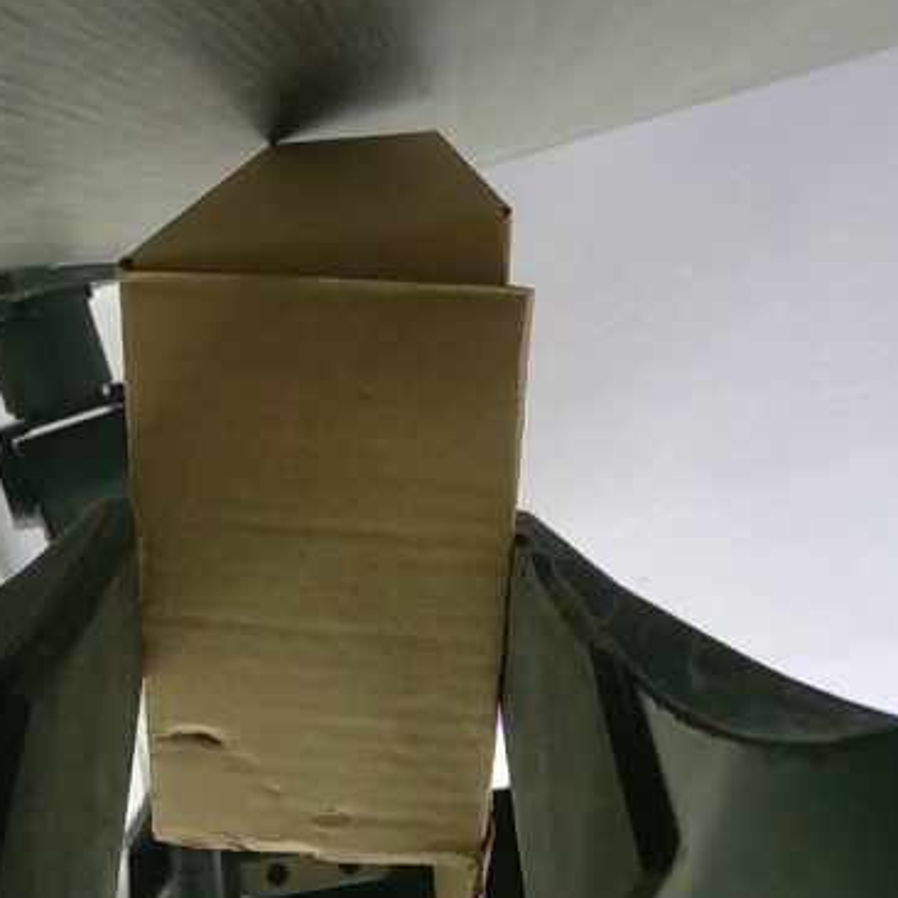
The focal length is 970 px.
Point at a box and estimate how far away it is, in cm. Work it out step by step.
Pixel: (325, 325)
Opposite edges: (139, 530), (507, 555)
Size in the image = √((507 − 139)² + (555 − 530)²) = 369 px
Real size ≈ 5.0 cm
Depth = focal length × real size / size in the image = 970 × 5.0 / 369 = 13.1 cm
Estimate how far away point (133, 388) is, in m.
0.128
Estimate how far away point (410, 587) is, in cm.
13.3
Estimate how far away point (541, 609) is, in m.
0.112
